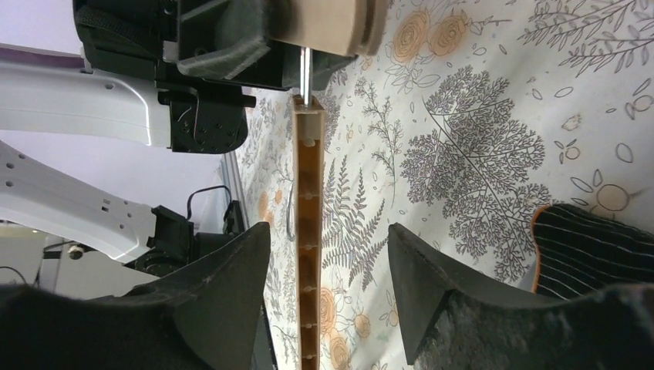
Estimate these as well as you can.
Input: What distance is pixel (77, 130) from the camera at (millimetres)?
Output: 267 millimetres
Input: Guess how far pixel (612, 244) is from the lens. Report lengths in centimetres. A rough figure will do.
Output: 11 centimetres
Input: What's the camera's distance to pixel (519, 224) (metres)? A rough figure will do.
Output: 0.16 metres
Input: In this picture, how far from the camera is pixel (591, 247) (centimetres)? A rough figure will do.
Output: 11 centimetres
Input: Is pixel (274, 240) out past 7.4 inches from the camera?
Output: yes
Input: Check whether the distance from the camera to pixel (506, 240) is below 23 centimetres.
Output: yes
